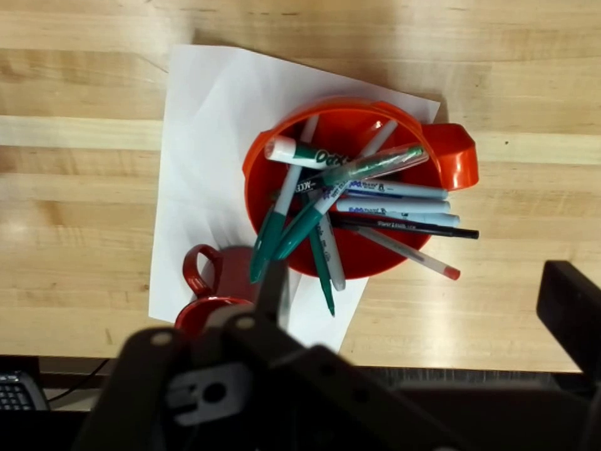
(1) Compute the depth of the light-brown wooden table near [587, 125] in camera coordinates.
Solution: 35.5 cm
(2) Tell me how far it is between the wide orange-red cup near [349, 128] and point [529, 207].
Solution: 18.0 cm
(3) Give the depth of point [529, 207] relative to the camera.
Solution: 39.7 cm
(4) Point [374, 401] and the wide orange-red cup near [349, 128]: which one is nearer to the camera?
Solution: Point [374, 401]
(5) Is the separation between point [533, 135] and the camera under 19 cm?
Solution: No
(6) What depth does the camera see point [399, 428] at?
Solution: 7.1 cm
